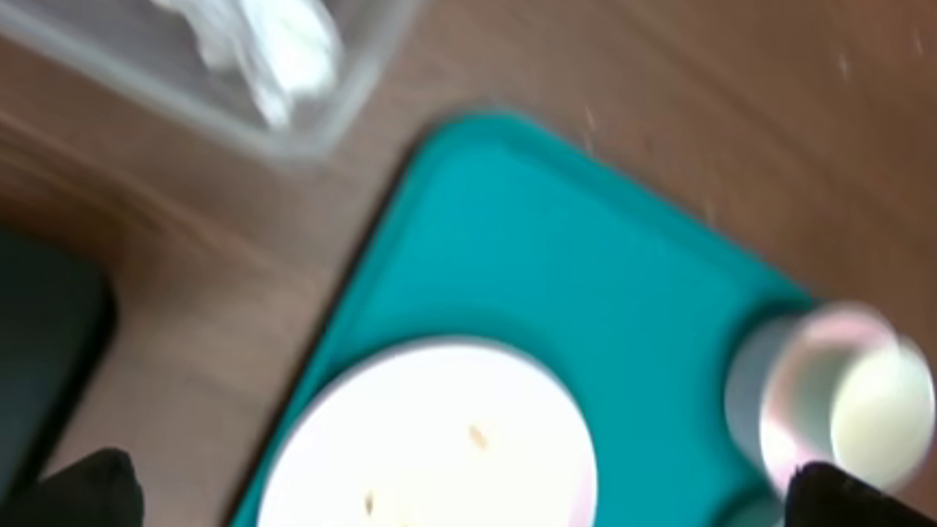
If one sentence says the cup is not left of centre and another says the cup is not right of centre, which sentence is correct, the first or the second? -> The first.
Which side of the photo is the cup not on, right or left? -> Left.
